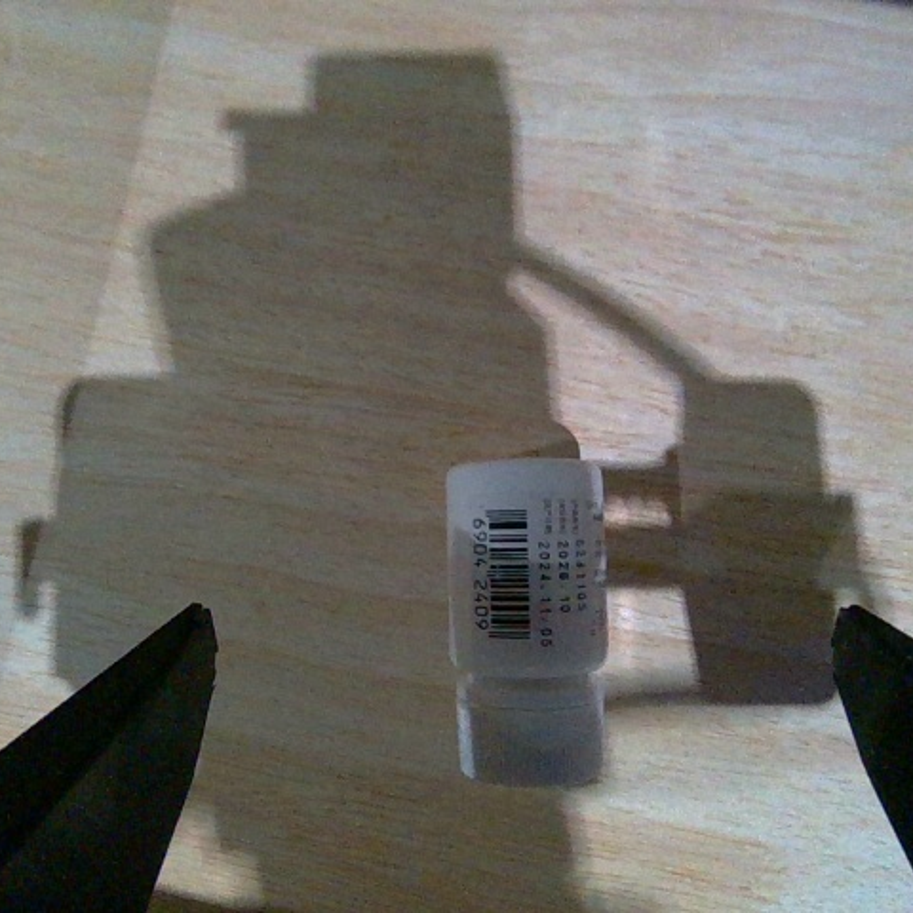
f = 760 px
Looking at the picture, what's the actual width of the medicine bottle?
1.1 inches
How long is the medicine bottle, measured along its longest visible side?
2.2 inches
Estimate depth: the medicine bottle.
5.1 inches
